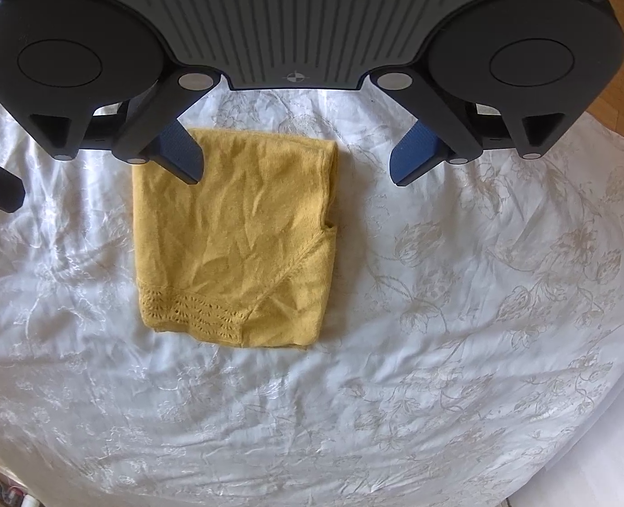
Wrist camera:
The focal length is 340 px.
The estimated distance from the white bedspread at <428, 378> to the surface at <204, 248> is 32.1 cm.
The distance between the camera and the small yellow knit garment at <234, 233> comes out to 30.1 cm.
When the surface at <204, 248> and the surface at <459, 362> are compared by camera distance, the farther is the surface at <459, 362>.
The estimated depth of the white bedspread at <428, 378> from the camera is 40.4 cm.
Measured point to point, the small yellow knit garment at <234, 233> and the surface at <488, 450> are 63.0 cm apart.
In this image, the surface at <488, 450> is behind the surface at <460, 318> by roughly 16.0 cm.
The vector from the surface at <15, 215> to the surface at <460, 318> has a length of 53.2 cm.
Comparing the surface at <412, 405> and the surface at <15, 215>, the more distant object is the surface at <412, 405>.
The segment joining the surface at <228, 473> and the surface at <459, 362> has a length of 43.9 cm.
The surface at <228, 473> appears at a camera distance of 50.0 cm.
